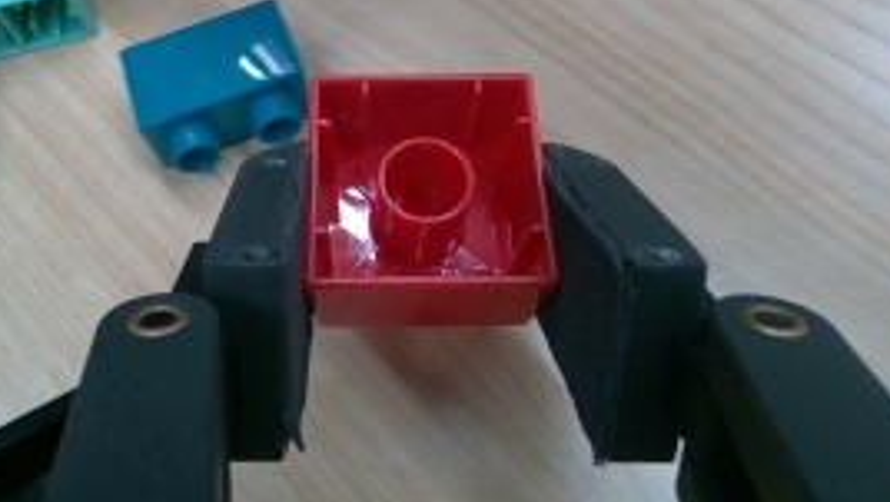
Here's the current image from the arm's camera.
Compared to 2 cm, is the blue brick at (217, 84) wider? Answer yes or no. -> yes
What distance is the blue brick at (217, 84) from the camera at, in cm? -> 13.1 cm
